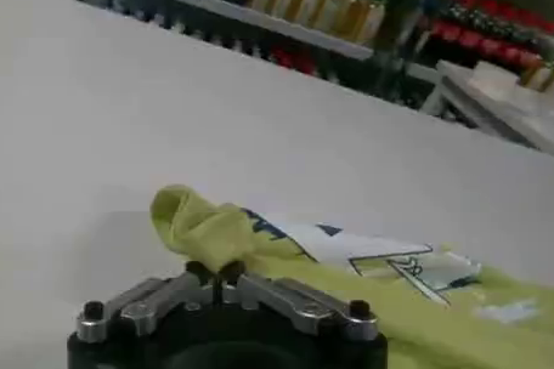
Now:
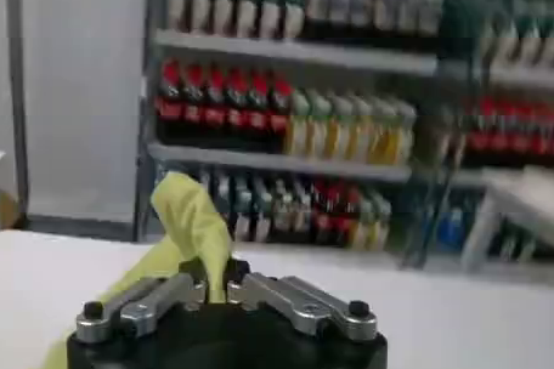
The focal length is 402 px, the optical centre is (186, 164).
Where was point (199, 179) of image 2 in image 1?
[152, 14]
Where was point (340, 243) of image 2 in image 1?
hidden
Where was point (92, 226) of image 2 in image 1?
hidden
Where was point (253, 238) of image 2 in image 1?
hidden
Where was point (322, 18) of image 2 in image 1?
out of view
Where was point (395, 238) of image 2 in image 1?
hidden
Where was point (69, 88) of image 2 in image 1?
out of view
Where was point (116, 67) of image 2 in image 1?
out of view
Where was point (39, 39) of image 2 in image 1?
out of view
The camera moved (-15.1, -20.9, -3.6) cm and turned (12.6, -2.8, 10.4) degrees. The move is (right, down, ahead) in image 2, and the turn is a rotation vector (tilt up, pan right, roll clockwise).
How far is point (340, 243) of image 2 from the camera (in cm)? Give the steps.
In image 1: hidden, so can't triangulate
Estimated depth ≈ 140.8 cm
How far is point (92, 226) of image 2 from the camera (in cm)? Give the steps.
In image 1: hidden, so can't triangulate
Estimated depth ≈ 201.8 cm
